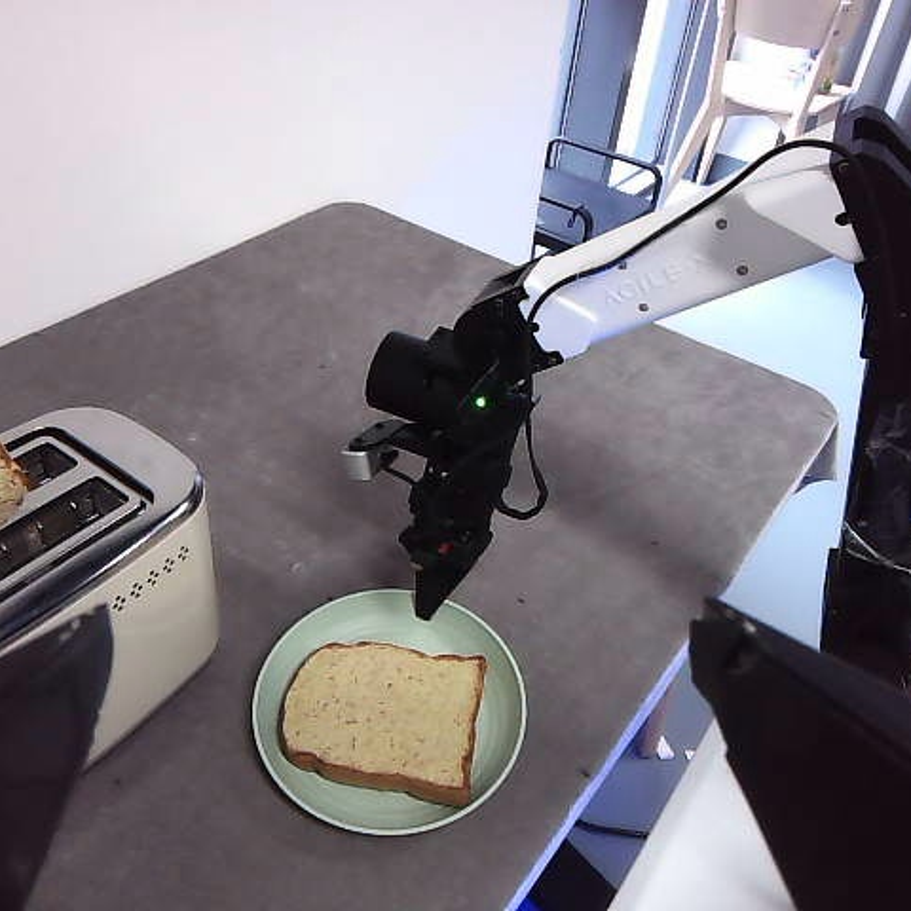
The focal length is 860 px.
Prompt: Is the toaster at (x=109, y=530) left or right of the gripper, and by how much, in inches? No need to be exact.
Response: Roughly 7 inches to the left for the toaster at (x=109, y=530).

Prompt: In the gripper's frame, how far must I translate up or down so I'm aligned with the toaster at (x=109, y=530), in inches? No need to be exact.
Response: For the arm to point straight at the toaster at (x=109, y=530), its up/down shift in the gripper's own frame is 6 inches down.

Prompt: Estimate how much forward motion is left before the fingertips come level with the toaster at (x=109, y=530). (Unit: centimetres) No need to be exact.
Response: Roughly 36 centimetres.

